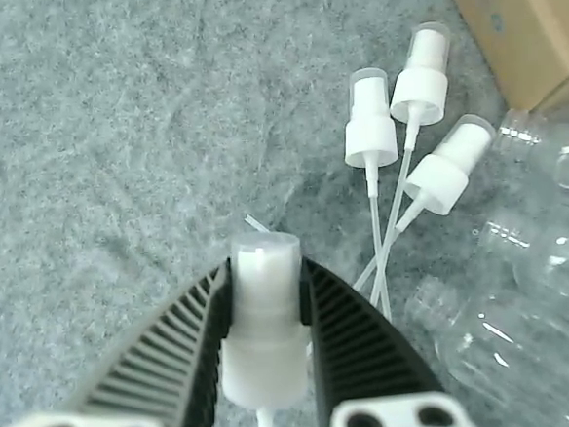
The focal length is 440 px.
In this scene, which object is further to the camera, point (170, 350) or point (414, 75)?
point (414, 75)

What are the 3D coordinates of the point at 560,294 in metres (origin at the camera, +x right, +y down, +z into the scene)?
(0.113, 0.033, 0.178)

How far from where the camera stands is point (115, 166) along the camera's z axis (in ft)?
0.749

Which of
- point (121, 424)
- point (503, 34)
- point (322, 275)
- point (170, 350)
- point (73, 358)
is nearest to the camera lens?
point (121, 424)

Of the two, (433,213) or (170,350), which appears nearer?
(170,350)

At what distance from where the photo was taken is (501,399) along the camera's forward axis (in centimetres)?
17.8

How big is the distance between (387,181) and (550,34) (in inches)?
3.20

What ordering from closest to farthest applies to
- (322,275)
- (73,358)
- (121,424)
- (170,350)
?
(121,424), (170,350), (322,275), (73,358)

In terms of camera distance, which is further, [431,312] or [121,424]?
[431,312]

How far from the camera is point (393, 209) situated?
0.200m

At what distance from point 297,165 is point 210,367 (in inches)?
5.02

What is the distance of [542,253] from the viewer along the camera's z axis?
0.596 ft

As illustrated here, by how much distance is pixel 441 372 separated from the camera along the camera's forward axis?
0.609 feet

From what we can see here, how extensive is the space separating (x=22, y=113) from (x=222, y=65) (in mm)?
115

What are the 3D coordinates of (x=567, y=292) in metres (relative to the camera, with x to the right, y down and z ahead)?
(0.115, 0.032, 0.177)

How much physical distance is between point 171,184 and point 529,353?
178 mm

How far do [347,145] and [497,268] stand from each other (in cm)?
8.3

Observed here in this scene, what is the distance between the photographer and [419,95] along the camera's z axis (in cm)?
18.5

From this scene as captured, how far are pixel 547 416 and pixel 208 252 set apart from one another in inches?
6.31

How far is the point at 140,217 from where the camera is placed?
0.222 meters

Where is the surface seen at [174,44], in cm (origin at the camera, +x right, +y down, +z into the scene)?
(-5.7, -8.8, 23.3)

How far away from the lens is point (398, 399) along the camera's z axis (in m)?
0.077

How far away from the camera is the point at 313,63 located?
0.217m
